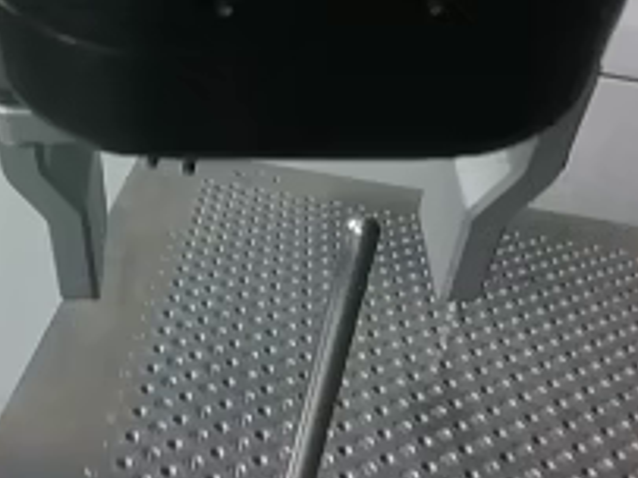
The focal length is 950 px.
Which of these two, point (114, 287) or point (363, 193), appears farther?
point (363, 193)

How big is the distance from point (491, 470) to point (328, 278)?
189mm

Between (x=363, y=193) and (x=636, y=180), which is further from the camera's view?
(x=636, y=180)

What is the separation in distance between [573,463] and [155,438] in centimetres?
20.7

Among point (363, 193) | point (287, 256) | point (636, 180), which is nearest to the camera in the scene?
point (287, 256)

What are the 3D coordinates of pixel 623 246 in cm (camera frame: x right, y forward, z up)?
(23.4, 78.0, -0.6)

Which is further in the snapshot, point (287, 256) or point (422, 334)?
point (287, 256)

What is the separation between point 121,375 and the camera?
476 mm

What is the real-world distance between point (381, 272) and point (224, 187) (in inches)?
6.10

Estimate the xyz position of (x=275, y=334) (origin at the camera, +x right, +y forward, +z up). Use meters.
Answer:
(-0.025, 0.546, -0.055)

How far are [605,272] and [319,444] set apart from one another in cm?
43.8

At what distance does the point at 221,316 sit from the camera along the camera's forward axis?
0.554 metres

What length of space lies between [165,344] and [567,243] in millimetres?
374

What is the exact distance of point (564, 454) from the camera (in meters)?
0.499

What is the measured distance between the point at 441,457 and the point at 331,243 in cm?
23.1

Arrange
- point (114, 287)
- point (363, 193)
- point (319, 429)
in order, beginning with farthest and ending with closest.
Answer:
1. point (363, 193)
2. point (114, 287)
3. point (319, 429)

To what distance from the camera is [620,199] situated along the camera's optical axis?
129.4 cm

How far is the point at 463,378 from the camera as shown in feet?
1.795

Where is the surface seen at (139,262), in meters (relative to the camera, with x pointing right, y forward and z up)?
(-0.112, 0.592, -0.015)

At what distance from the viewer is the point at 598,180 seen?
4.212 ft

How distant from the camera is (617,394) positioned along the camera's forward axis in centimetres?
56.5

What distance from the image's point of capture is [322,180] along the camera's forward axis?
78.6 cm

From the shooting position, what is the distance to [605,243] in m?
0.777
